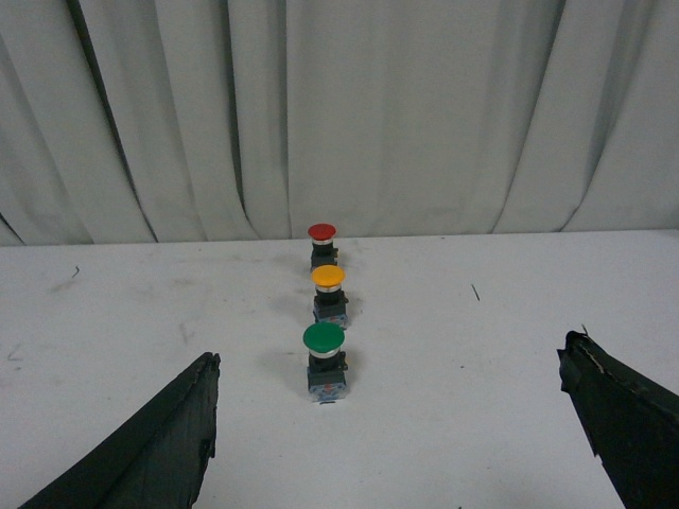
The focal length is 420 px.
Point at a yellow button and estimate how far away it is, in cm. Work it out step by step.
Location: (326, 276)
Edge pixels: (312, 276), (344, 276)
Span in the image = 344 − 312 = 32 px
Real span ≈ 3.5 cm
Depth = focal length × real span ÷ span in the image = 420 × 3.5 ÷ 32 = 45.9 cm
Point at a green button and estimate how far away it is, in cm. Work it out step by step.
Location: (324, 336)
Edge pixels: (303, 337), (344, 337)
Span in the image = 344 − 303 = 41 px
Real span ≈ 3.9 cm
Depth = focal length × real span ÷ span in the image = 420 × 3.9 ÷ 41 = 40.0 cm
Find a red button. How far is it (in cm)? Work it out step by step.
Location: (319, 232)
Edge pixels: (308, 232), (335, 232)
Span in the image = 335 − 308 = 27 px
Real span ≈ 3.7 cm
Depth = focal length × real span ÷ span in the image = 420 × 3.7 ÷ 27 = 57.6 cm
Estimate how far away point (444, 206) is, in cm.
66.3
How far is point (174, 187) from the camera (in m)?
0.637
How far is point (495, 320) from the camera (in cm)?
51.7
